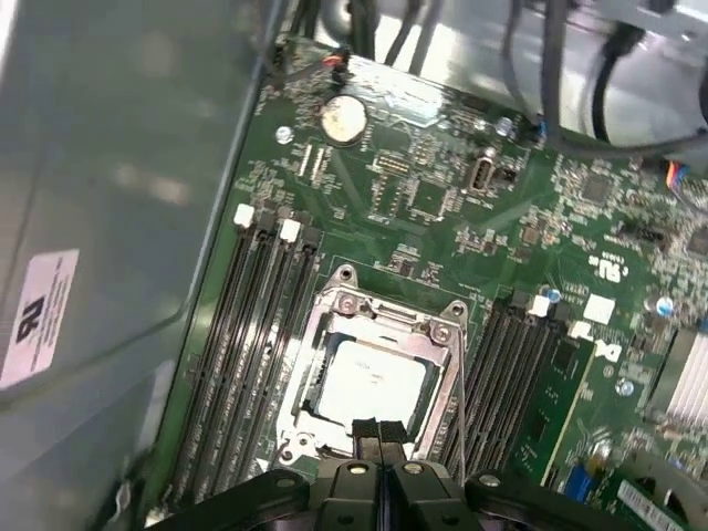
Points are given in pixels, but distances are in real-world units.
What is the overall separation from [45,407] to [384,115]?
170 millimetres

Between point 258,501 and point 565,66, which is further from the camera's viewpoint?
point 565,66

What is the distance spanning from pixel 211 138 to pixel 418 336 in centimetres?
12.5

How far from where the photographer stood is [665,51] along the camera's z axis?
0.714ft

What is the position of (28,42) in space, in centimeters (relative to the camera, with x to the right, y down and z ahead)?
(-5.2, -3.6, 6.9)

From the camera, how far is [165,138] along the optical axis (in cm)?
13.1

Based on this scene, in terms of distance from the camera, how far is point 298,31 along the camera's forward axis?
0.212 meters

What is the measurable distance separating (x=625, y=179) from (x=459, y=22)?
0.366 ft

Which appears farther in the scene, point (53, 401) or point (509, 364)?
point (509, 364)

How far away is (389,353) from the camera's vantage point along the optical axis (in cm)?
20.7

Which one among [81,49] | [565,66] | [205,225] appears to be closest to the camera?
[81,49]

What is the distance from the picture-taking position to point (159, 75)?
0.377 ft

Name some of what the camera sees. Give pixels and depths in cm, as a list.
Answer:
- cpu (371, 382): 20.8 cm
- socket (382, 313): 20.7 cm

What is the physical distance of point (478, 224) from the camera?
0.210 m

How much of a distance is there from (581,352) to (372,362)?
0.303 feet

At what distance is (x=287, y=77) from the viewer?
19.9 centimetres

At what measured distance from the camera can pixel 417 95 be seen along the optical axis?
20.3 cm

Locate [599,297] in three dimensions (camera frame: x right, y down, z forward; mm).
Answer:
(121, 13, 215)
